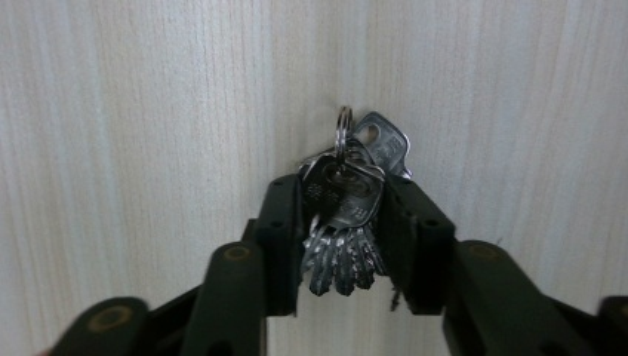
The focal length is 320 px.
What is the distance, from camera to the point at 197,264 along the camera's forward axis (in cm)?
11.4

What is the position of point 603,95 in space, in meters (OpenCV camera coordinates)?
(0.097, -0.028, 0.107)

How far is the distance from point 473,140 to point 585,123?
0.129 ft

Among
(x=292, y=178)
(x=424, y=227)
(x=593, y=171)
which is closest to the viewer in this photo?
(x=424, y=227)

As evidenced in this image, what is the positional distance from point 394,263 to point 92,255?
0.103m

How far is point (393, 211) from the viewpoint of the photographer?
0.270 ft

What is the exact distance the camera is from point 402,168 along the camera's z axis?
0.101 metres

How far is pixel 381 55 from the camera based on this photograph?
0.100 meters

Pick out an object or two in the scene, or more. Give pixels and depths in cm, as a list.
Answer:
- wooden table [134, 134]: 10.3 cm

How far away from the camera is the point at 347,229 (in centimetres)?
9.2

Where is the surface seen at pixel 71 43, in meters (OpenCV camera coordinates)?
(-0.073, -0.040, 0.096)

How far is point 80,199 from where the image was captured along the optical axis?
0.107 metres

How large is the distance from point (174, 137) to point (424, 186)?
0.279 ft

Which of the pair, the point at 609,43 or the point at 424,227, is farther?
the point at 609,43

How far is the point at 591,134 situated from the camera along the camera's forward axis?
11.0 centimetres

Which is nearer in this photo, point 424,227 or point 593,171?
point 424,227

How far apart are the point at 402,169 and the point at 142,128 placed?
83mm

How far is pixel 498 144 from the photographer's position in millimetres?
109
